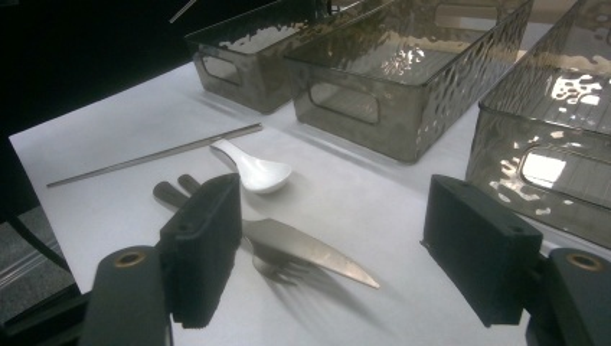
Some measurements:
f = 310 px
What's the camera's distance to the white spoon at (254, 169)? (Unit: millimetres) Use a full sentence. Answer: Along the camera's viewing axis, the white spoon at (254, 169) is 298 mm out.
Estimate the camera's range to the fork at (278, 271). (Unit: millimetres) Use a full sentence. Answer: Along the camera's viewing axis, the fork at (278, 271) is 219 mm out.
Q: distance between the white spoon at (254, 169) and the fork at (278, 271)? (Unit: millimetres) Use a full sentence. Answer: From the white spoon at (254, 169) to the fork at (278, 271) it is 111 mm.
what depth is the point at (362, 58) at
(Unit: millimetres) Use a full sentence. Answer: The point at (362, 58) has a depth from the camera of 410 mm.
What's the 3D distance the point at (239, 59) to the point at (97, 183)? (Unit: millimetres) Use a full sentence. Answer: Measured point to point, the point at (239, 59) and the point at (97, 183) are 203 mm apart.
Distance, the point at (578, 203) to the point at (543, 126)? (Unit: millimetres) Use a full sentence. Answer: The real-world distance between the point at (578, 203) and the point at (543, 126) is approximately 55 mm.
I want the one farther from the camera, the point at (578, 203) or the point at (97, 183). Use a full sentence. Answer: Of the two, the point at (578, 203) and the point at (97, 183), the farther is the point at (97, 183).
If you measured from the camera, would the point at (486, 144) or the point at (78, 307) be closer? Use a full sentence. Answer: Between the point at (486, 144) and the point at (78, 307), the one more in the foreground is the point at (78, 307).
